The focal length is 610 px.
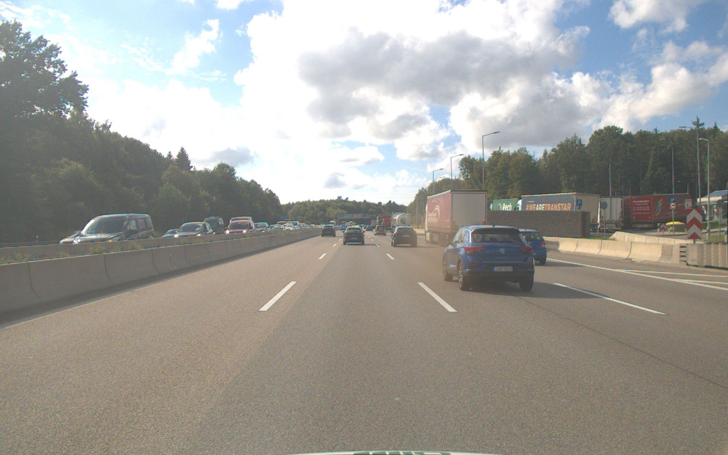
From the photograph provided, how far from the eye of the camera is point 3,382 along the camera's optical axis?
6.06m

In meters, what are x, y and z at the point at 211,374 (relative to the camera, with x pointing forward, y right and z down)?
(6.35, -1.65, 1.49)

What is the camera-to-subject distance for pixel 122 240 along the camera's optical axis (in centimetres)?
1953

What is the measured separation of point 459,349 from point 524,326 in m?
2.06

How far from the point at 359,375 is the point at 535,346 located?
2.68 meters

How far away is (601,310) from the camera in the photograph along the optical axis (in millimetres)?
11394

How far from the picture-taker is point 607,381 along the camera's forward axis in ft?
20.0

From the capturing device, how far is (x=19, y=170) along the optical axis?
75568 millimetres

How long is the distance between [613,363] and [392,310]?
4887 mm

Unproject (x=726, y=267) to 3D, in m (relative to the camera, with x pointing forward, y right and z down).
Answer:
(21.40, 12.47, 1.47)

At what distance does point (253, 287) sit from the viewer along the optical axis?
15.4 m

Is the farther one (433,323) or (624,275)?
(624,275)

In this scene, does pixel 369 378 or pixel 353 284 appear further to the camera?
pixel 353 284

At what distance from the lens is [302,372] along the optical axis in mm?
6520

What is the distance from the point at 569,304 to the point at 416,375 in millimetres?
6660

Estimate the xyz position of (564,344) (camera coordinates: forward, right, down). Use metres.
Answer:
(8.03, 2.55, 1.51)

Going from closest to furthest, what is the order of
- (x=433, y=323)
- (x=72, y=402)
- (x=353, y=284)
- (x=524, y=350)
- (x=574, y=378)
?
(x=72, y=402) → (x=574, y=378) → (x=524, y=350) → (x=433, y=323) → (x=353, y=284)

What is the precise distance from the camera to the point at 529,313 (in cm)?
1088

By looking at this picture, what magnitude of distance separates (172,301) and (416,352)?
669cm

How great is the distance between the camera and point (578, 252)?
3425 cm

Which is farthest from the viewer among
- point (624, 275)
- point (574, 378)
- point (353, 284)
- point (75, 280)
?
point (624, 275)

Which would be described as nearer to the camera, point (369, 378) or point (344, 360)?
point (369, 378)

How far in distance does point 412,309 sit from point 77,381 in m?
6.51
